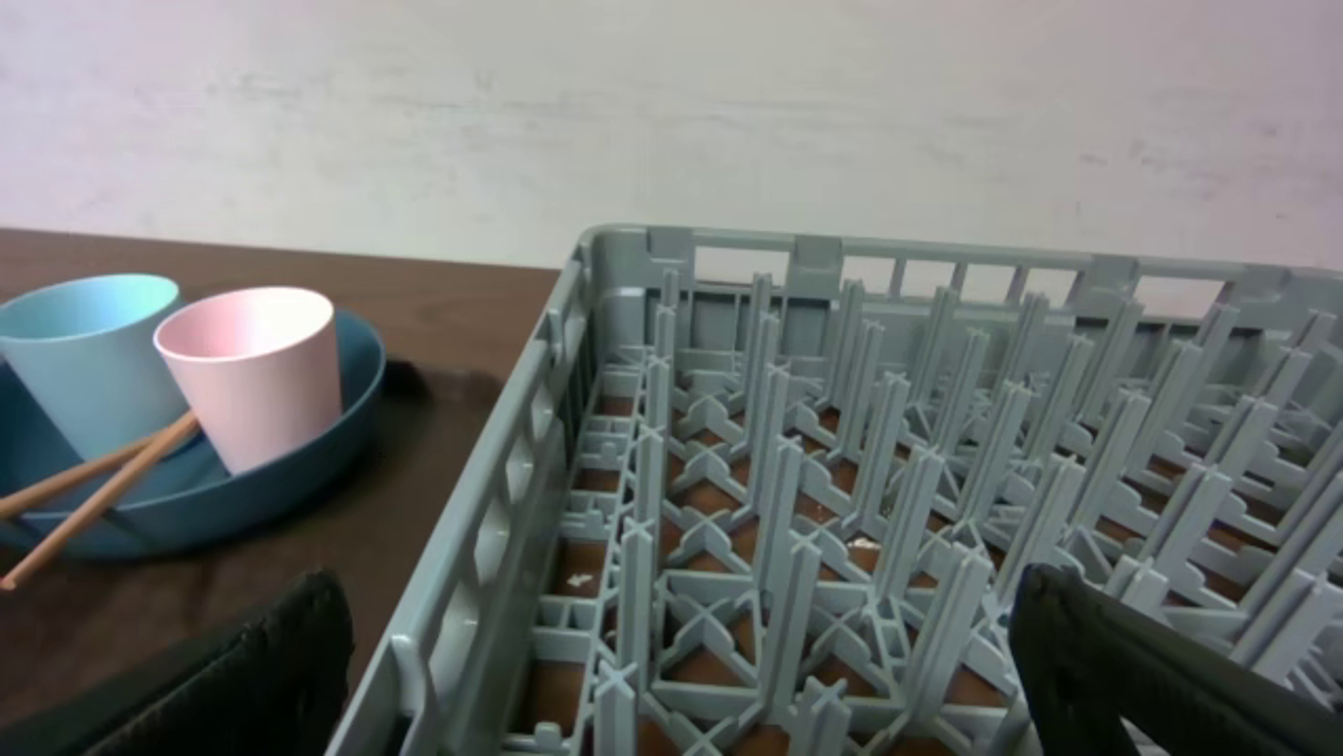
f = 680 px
[request] Give me the width of the cup at pixel <240, 391>, please. Measure in centimetres. A rough figure will do.
[reply] 7 cm
[request] distance from the plate at pixel <194, 505> to the cup at pixel <240, 391>? Measure in centimetres. A rough figure will do.
[reply] 5 cm
